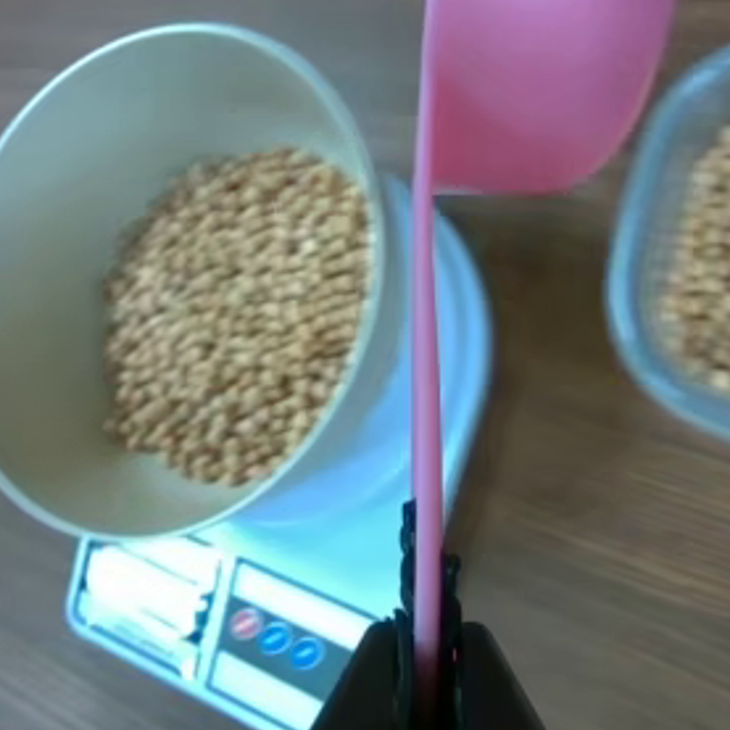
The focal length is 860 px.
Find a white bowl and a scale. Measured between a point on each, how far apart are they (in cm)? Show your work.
White bowl: at (191, 90), depth ≈ 30.1 cm
Scale: at (238, 604), depth ≈ 33.1 cm
Gap across the image ≈ 19.1 cm
Depth gap = 33.1 - 30.1 = 3.0 cm
Straight-line distance = √(gap across the image² + depth gap²) = √(19.1² + 3.0²) = 19.3 cm
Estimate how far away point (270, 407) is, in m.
0.300
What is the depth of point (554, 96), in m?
0.108
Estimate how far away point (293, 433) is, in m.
0.298
